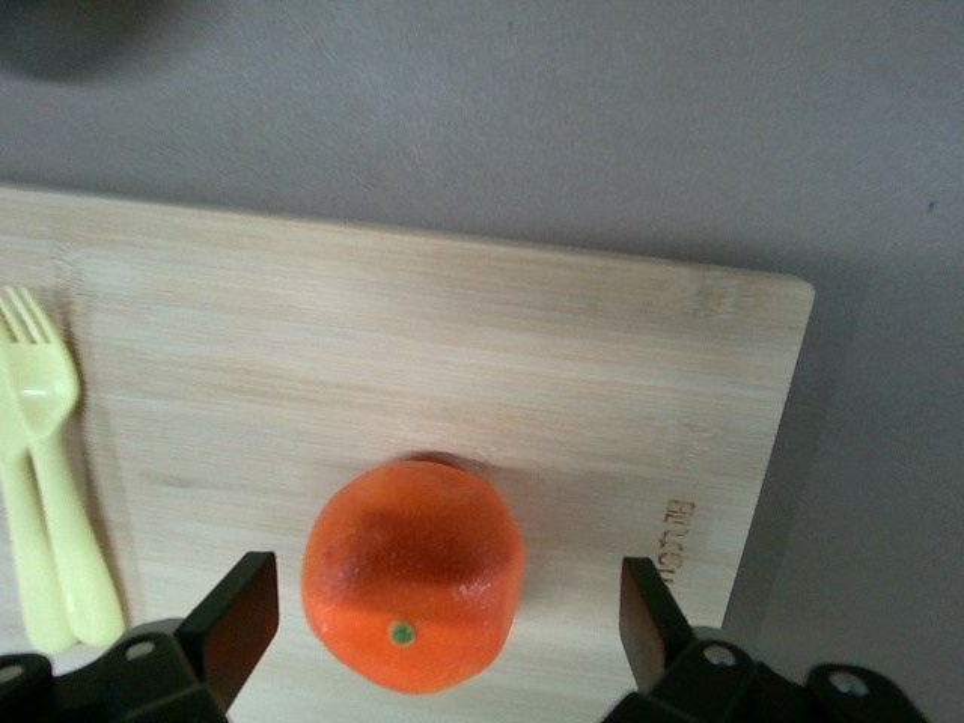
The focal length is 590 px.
How far in front of the end effector tip, along its axis, is the yellow fork in meters? Don't guess: give skip if it isn't shown.
About 0.064 m.

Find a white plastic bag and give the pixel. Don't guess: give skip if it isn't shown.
skip

